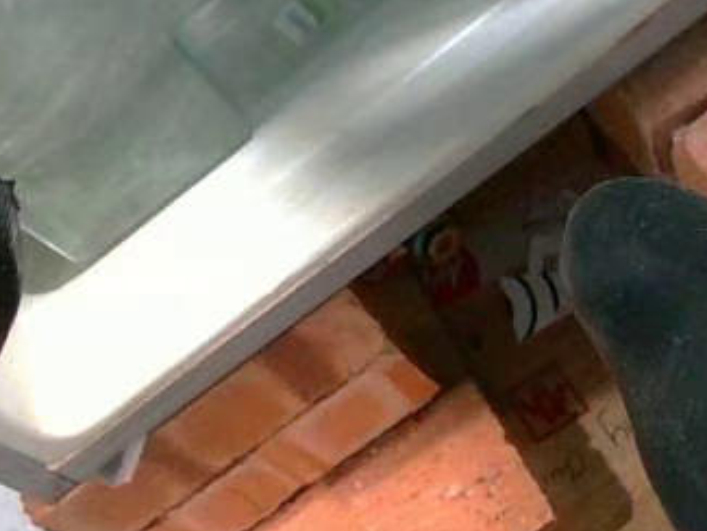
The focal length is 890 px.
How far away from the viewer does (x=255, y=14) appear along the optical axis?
0.394m

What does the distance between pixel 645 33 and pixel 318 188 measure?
0.497 feet

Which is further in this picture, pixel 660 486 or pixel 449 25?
pixel 449 25

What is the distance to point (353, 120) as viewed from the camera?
15.96 inches

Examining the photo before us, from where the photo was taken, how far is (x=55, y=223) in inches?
16.34

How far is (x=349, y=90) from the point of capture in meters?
0.415

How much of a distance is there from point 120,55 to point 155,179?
71mm

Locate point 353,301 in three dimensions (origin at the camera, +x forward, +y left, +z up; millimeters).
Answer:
(440, 0, -17)

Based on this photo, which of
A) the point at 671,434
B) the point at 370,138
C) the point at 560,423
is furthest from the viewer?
the point at 560,423

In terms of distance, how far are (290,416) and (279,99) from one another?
6.65 inches

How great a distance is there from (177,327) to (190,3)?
0.145m

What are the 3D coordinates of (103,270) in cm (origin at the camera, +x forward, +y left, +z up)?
(43.4, 12.5, -0.3)

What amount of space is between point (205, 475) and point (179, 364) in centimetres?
11.6

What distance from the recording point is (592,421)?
54.4cm

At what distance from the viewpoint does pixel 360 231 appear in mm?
381

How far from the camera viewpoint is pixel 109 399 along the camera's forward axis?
1.294ft

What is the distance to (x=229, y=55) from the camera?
1.317 feet

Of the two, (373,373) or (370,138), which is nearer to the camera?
(370,138)

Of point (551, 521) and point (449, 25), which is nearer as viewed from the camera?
point (449, 25)

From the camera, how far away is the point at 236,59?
404mm

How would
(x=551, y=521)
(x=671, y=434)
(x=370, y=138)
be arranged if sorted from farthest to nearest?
(x=551, y=521) → (x=370, y=138) → (x=671, y=434)

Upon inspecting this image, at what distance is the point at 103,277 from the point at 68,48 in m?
0.120

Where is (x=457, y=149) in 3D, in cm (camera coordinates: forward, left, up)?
(37.5, -4.4, 4.9)
